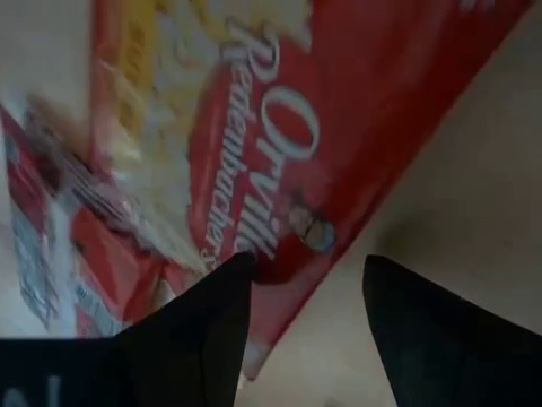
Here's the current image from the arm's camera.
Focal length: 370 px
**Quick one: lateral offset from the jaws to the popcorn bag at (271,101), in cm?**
1.2 centimeters left.

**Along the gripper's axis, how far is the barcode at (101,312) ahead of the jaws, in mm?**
47 millimeters.

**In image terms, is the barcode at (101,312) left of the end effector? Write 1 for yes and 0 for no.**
1

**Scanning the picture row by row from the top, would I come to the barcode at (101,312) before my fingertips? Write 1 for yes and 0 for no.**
0.

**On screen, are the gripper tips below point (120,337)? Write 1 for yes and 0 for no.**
0.

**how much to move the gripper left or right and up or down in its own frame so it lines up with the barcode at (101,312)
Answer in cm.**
9.5 centimeters left, 5.0 centimeters down.

